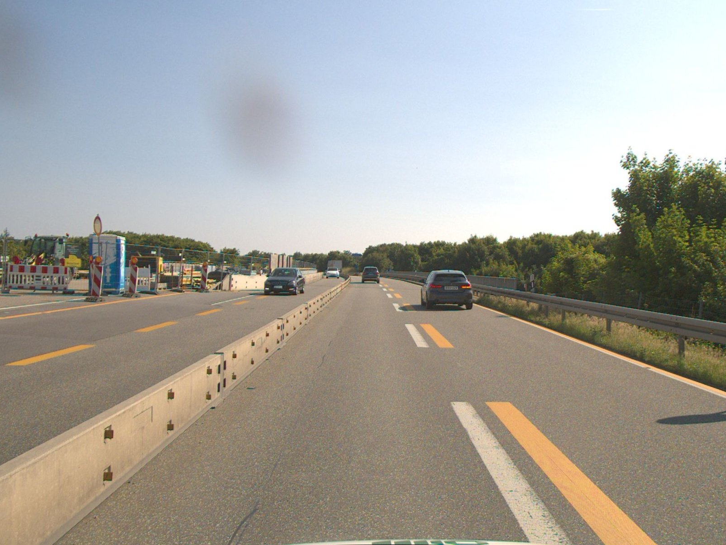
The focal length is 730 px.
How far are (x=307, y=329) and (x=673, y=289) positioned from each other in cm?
1145

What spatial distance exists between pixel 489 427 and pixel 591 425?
109 cm

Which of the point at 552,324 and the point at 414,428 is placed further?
the point at 552,324

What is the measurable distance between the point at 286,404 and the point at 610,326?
1081 cm

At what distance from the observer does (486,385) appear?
9995 mm

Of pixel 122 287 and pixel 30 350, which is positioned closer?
pixel 30 350

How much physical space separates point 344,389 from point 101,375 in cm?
362

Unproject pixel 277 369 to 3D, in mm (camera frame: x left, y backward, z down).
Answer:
(1315, -11367, 1425)

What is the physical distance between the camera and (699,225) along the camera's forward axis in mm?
25890

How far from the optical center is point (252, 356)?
10.6m

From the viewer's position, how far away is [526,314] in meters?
24.1

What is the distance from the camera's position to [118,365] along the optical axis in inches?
452

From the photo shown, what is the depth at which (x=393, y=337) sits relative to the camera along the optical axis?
1667 centimetres

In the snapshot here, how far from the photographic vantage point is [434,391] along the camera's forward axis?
936cm

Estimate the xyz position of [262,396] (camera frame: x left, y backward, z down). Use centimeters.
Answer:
(119, -882, 141)

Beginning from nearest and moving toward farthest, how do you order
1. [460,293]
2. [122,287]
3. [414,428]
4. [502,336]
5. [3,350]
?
[414,428] < [3,350] < [502,336] < [460,293] < [122,287]

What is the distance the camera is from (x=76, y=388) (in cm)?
939

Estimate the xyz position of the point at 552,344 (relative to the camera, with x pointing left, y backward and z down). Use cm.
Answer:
(-393, -1506, 144)

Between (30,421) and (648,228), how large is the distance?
21.4 metres

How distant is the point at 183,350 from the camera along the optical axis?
1374 cm

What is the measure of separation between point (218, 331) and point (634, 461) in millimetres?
13114

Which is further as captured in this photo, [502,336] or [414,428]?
[502,336]

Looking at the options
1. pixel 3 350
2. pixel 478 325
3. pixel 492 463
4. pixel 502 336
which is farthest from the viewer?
pixel 478 325
